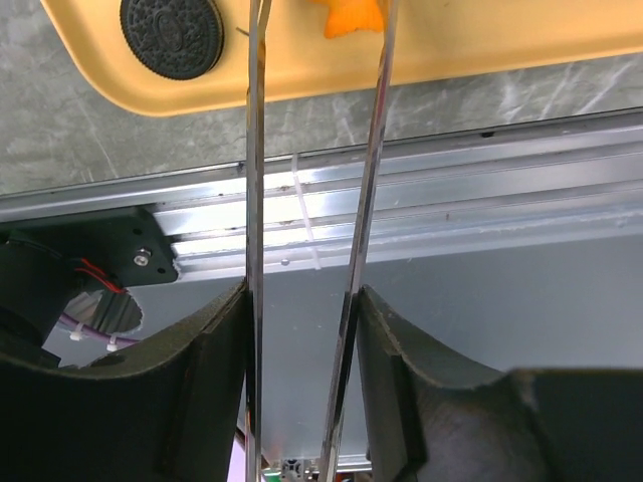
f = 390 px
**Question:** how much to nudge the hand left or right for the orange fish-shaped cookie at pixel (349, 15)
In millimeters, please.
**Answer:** right 18mm

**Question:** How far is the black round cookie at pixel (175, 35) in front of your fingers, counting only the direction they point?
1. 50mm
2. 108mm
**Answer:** 2

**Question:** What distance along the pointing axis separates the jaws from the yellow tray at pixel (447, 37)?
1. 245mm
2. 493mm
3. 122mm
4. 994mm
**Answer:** 3

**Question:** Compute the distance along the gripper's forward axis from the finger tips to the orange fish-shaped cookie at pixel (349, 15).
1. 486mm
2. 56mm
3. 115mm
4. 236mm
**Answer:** 3

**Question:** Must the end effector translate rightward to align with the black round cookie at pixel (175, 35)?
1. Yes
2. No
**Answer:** 2

